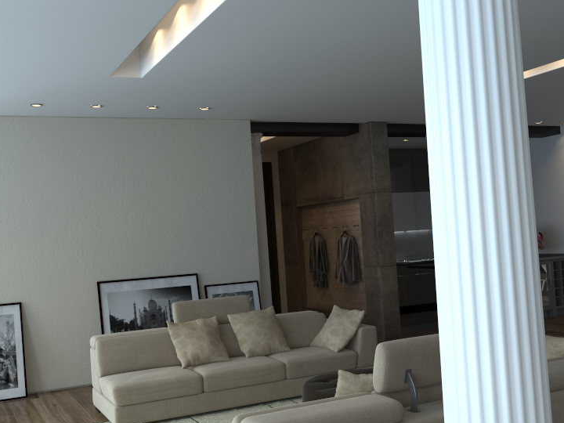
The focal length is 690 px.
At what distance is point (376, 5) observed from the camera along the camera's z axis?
4634 millimetres

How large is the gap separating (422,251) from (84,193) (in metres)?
7.62

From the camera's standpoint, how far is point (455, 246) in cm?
113

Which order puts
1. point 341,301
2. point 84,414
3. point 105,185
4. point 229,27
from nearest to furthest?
1. point 229,27
2. point 84,414
3. point 105,185
4. point 341,301

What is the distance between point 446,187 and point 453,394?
13.3 inches

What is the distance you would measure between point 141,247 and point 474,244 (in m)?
7.16

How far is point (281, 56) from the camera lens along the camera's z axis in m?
5.77

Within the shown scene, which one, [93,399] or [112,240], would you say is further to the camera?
[112,240]

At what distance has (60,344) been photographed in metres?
7.54

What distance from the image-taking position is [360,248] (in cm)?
1002

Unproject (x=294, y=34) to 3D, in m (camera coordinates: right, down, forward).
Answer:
(0.10, -1.31, 5.17)

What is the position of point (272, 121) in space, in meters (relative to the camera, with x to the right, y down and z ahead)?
(-0.12, -1.16, 8.92)

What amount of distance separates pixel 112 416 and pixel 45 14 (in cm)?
322

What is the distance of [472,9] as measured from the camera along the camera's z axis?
1.12m

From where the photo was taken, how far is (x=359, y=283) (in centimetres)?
1008

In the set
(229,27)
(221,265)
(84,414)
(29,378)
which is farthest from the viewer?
(221,265)

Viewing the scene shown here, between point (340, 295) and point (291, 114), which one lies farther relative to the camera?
point (340, 295)

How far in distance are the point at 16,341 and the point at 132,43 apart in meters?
3.79

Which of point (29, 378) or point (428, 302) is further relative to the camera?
point (428, 302)

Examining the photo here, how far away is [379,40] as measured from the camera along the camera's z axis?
5474 mm

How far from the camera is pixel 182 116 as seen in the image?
26.8 feet

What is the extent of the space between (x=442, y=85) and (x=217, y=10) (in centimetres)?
361

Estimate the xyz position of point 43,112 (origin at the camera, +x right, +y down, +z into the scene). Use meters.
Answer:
(-2.55, -1.06, 7.40)
